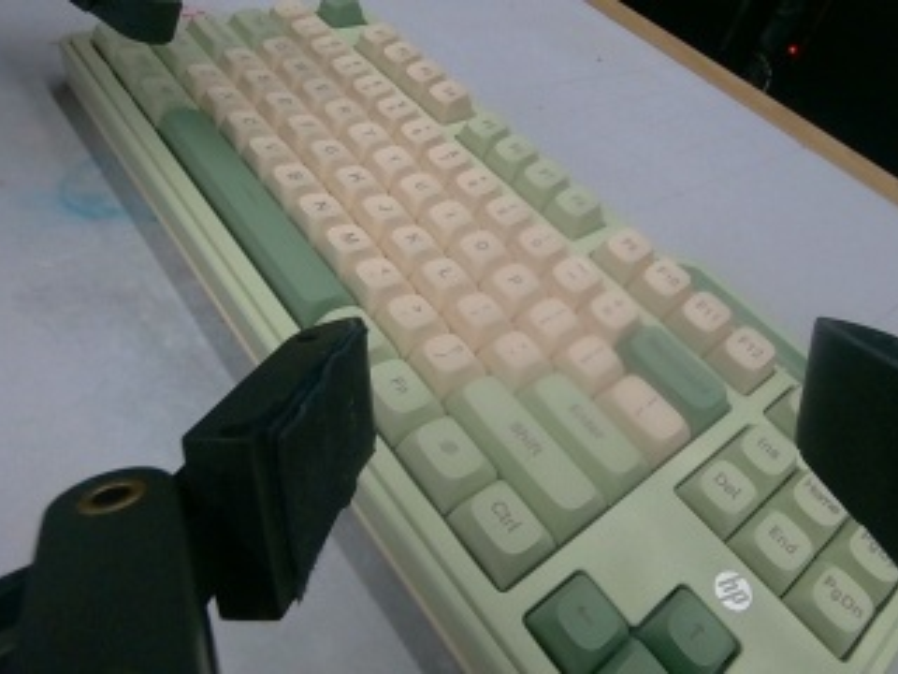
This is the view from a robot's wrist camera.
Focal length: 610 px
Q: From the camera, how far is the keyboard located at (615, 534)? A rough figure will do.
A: 16 centimeters
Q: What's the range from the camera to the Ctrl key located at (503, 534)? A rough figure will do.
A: 15 centimeters
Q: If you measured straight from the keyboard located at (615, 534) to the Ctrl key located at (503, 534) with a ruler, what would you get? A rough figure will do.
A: 3 centimeters
